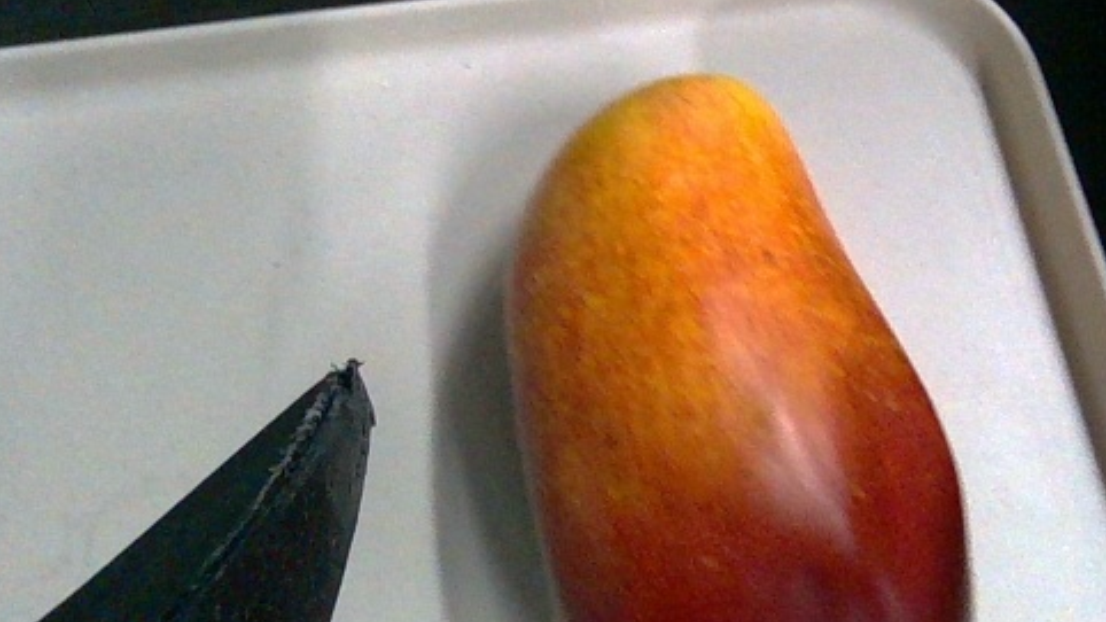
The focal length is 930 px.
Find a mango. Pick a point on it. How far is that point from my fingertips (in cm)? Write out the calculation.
Where the fingertips would meet: pixel (736, 392), depth: about 10.0 cm
Mango: pixel (737, 416), depth: about 11.5 cm
Forward = object depth - fingertip depth = 11.5 - 10.0 = 1.5 cm
Right of the fingertips: about 0.1 cm
Down from the fingertips: about 0.6 cm
Straight-line distance = sqrt(forward^2 + right^2 + down^2) = sqrt(1.5^2 + 0.1^2 + 0.6^2) = 1.6 cm
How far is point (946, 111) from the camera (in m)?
0.196
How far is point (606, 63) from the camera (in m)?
0.204
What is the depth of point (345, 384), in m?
0.097
